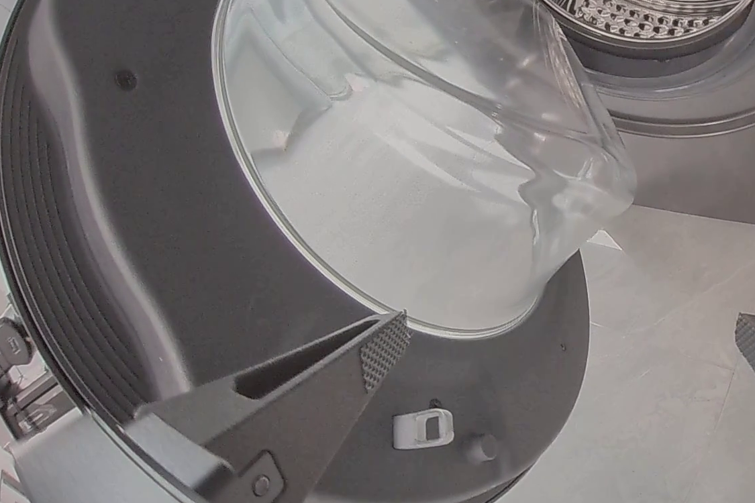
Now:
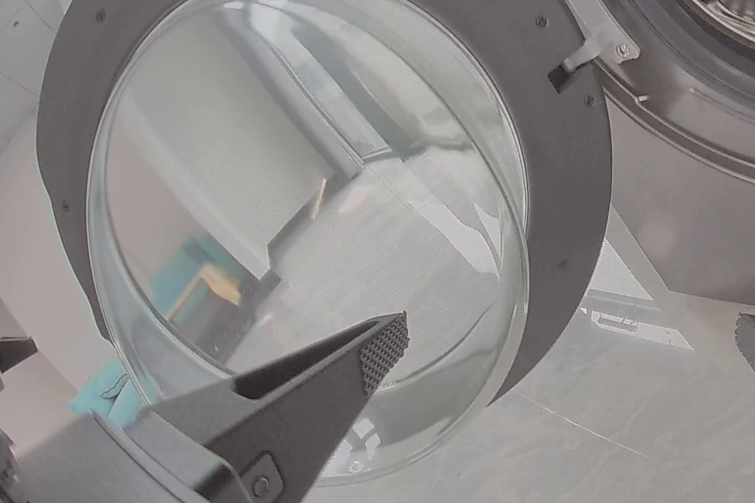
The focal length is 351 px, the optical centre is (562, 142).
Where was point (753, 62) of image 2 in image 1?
[584, 42]
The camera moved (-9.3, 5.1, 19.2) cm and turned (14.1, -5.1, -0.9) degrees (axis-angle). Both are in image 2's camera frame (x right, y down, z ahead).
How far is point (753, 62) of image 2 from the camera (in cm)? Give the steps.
Match in image 1: (584, 42)
Lens distortion: too large to triangulate
Depth ≈ 27.4 cm
